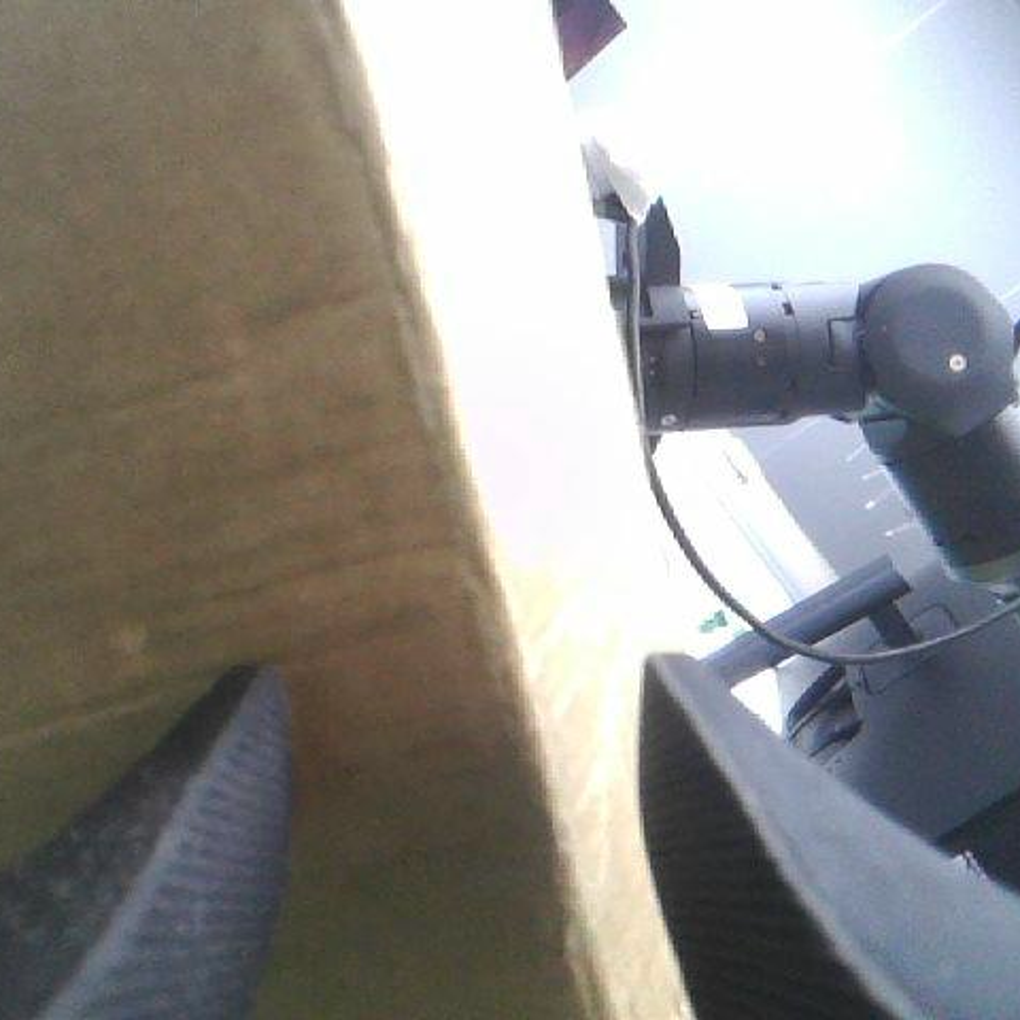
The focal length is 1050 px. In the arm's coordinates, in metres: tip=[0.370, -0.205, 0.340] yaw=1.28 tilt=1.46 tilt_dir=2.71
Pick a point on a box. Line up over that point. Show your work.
Box: at (60, 383)
Going straight down, the gripper lands at: (466, 733)
Offset right in the picture ≈ -0.057 m
Offset up in the picture ≈ 0.015 m
Picture right, in the arm's axes = (cos(yaw), sin(yaw)) = (cos(1.28), sin(1.28)) = (0.287, 0.958)
Picture up, in the arm's axes = (-sin(yaw), cos(yaw)) = (-0.958, 0.287)
Move = offset right × picture right + offset up × picture up = -0.057 × (0.287, 0.958) + 0.015 × (-0.958, 0.287) = (-0.031, -0.050) m
Target = tip + move = (0.370, -0.205) + (-0.031, -0.050) = (0.339, -0.255) m
Length of the move = √((-0.031)² + (-0.050)²) = 0.059 m
Lined up before moving (within 0.02 m)? 0.059 ≥ 0.02, so no
